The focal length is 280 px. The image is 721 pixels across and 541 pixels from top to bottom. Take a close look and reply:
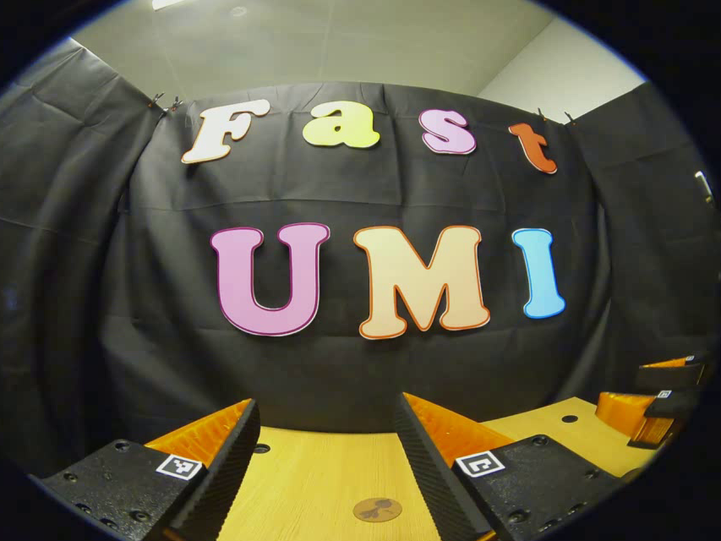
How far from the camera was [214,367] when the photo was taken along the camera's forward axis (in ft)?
1.779

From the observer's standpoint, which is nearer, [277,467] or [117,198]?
[277,467]

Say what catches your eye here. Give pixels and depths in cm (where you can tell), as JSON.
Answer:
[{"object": "round brown coaster", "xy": [377, 508]}, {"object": "black cloth wall", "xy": [329, 368], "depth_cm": 56.8}]

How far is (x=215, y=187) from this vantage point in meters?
0.597

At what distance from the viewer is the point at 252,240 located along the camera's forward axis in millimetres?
580

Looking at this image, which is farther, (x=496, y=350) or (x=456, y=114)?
(x=456, y=114)

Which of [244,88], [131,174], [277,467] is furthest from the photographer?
[244,88]

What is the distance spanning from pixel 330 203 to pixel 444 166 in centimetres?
32.9

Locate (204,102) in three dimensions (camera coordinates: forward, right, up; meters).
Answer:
(0.642, -0.500, 0.672)

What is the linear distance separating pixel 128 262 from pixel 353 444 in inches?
32.03

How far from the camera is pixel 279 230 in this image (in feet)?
1.940

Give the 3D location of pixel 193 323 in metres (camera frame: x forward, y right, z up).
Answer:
(0.545, -0.397, -0.142)

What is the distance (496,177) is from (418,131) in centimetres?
26.3

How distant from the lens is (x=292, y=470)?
0.410m

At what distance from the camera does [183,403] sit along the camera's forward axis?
521 mm

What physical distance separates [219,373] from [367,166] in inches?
26.90

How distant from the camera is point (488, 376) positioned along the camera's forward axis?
590mm

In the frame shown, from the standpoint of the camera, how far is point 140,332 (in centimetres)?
52.4
